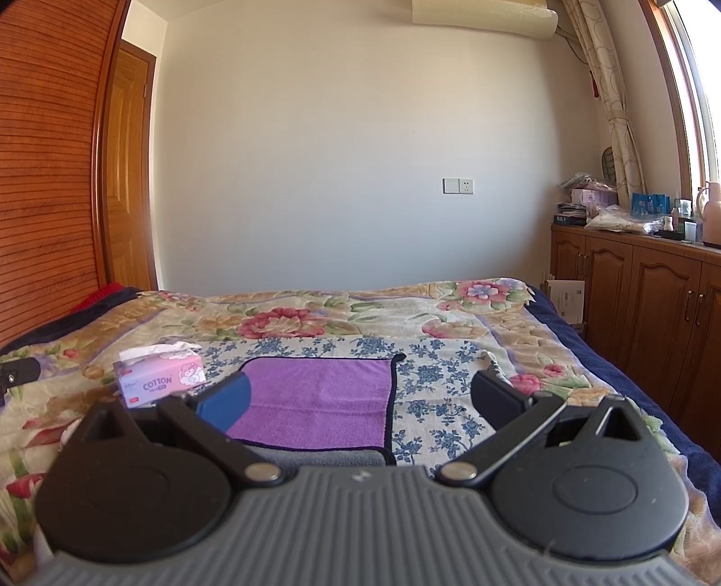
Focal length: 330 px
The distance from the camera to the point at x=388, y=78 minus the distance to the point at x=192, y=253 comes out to -0.3 m.
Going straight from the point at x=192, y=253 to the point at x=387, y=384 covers 1.8 m.
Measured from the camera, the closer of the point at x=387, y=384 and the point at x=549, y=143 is the point at x=387, y=384.
